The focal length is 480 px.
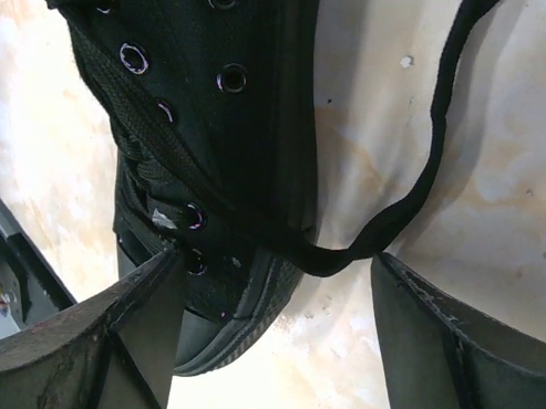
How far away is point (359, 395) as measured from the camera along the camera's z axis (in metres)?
0.183

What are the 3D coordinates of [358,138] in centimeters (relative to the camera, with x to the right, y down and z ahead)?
(2.7, -2.1, 14.8)

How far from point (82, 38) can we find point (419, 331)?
4.11 inches

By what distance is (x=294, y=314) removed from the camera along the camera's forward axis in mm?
196

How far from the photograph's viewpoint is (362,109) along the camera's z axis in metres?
0.143

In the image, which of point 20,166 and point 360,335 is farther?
point 20,166

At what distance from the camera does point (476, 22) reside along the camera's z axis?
11.3cm

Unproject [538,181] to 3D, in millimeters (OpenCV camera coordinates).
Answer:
(65, -6, 114)

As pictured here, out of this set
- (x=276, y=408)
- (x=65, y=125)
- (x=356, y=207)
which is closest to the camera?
(x=356, y=207)

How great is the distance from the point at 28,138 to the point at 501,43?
34.2 centimetres

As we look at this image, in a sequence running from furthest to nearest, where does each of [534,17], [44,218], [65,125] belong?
[44,218] > [65,125] > [534,17]

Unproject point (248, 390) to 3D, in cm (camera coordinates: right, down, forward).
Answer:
(-1.2, 9.3, 24.0)

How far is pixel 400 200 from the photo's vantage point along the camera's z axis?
142mm

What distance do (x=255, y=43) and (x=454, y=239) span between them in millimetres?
77

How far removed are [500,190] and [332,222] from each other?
0.060 meters

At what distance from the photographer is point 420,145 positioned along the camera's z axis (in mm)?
133

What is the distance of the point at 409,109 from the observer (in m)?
0.133

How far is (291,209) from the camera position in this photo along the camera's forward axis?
0.484 ft

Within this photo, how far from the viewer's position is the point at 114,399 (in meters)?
0.092

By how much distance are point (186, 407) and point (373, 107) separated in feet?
0.775

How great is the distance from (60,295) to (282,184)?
35.6 centimetres

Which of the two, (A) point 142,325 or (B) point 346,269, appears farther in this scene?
(B) point 346,269
